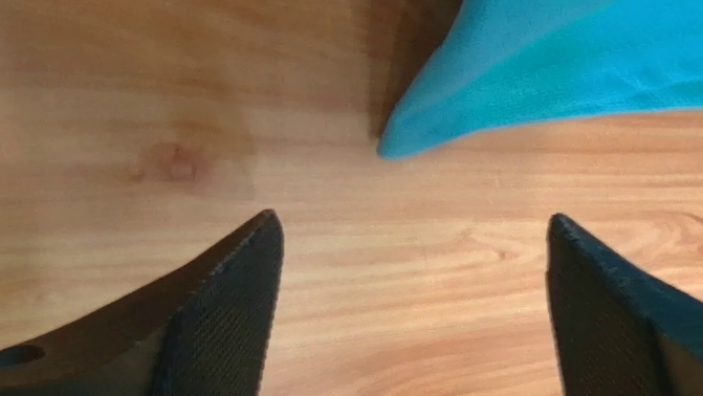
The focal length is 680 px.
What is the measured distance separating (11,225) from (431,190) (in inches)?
3.81

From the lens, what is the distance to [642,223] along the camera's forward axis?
0.708 feet

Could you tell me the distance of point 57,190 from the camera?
14.8 centimetres

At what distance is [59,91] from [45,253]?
0.040 m

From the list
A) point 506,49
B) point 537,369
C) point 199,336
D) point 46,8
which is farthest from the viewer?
point 537,369

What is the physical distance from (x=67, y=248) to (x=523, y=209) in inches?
4.65

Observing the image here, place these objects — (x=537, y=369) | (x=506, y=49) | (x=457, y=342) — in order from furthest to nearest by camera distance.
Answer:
(x=537, y=369) > (x=457, y=342) > (x=506, y=49)

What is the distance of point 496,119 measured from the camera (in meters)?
0.166

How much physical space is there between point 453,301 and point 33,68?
0.132m

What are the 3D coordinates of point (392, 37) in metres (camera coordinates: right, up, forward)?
(0.009, 0.036, 0.149)

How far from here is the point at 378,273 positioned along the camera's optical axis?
0.192m

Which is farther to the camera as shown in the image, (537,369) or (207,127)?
(537,369)

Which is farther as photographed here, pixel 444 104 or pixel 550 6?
pixel 444 104

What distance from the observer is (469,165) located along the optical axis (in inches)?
7.02

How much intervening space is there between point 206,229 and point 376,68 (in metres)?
0.055

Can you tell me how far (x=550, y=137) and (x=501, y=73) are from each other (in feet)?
0.105

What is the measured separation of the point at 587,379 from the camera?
0.354ft

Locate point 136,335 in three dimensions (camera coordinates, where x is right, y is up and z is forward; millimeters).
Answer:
(-25, -16, 85)

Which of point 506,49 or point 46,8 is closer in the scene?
point 46,8

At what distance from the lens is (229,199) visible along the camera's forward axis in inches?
6.38

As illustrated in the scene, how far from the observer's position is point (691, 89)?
7.09 inches

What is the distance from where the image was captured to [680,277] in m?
0.242

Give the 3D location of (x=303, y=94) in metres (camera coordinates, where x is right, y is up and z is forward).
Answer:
(-0.010, 0.023, 0.151)
